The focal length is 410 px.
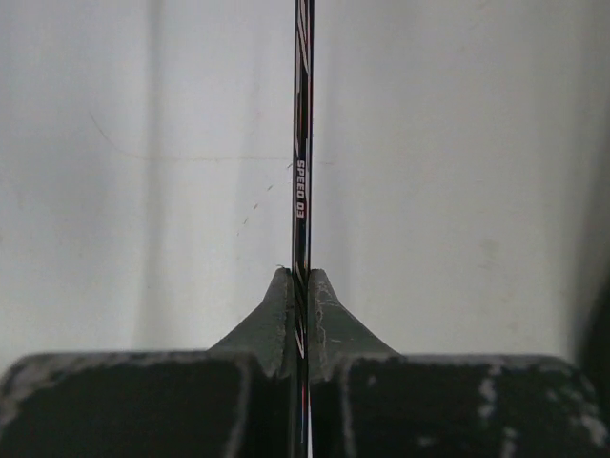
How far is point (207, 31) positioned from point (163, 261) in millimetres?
154

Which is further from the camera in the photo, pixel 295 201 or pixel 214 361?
pixel 295 201

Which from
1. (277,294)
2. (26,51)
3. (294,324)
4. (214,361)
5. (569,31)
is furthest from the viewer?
(26,51)

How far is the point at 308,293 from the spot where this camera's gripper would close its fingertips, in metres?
0.033

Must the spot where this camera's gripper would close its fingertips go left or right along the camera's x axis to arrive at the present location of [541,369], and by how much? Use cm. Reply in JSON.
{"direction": "right", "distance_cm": 2.0}

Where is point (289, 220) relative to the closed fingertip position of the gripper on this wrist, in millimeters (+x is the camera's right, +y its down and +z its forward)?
(-10, -23, 119)

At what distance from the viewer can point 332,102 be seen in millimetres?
264

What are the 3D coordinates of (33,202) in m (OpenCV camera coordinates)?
(-0.185, -0.018, 0.280)

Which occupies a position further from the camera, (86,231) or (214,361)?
(86,231)

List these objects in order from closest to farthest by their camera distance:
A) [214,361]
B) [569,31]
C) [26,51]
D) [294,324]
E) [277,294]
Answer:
1. [214,361]
2. [294,324]
3. [277,294]
4. [569,31]
5. [26,51]

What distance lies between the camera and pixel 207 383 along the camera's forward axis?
33 millimetres

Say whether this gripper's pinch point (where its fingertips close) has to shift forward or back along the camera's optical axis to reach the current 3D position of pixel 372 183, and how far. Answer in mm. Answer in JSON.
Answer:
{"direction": "forward", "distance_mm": 115}

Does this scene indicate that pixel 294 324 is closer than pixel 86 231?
Yes

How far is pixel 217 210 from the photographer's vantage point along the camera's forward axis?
272 mm

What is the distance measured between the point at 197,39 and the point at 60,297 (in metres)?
0.197

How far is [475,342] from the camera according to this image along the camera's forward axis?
26.4 cm

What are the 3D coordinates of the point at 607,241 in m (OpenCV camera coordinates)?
(0.193, 0.008, 0.256)

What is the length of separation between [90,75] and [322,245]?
19.2 centimetres

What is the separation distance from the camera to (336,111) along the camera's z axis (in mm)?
264

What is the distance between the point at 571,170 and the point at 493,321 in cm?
10.8

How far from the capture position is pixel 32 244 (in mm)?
281

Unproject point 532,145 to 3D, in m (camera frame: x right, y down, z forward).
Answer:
(0.145, -0.053, 0.257)

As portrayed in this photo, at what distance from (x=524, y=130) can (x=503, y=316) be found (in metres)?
0.120

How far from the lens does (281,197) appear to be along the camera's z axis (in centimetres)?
26.9

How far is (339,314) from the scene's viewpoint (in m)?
0.101

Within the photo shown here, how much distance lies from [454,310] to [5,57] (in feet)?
1.130

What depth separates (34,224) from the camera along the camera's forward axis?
0.280m
